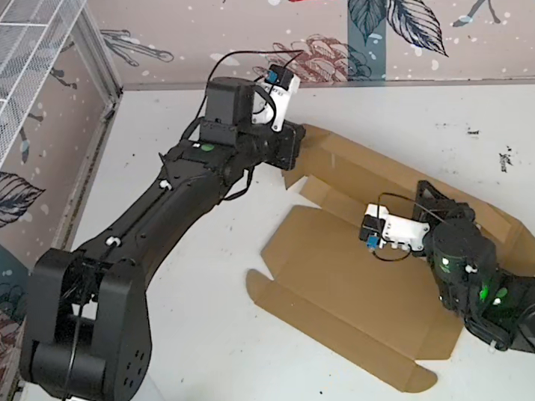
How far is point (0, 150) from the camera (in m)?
0.72
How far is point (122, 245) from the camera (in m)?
0.50
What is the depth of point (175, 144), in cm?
66.2
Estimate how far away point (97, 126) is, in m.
1.23
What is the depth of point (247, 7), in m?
1.12
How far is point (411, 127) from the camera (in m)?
1.15
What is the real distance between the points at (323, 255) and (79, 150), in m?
0.58
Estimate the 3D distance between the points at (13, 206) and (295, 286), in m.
0.50
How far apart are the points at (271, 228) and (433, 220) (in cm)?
36.0
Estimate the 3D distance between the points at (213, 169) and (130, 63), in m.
0.72
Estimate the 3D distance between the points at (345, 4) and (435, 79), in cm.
29.0
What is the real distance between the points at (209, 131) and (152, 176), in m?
0.44
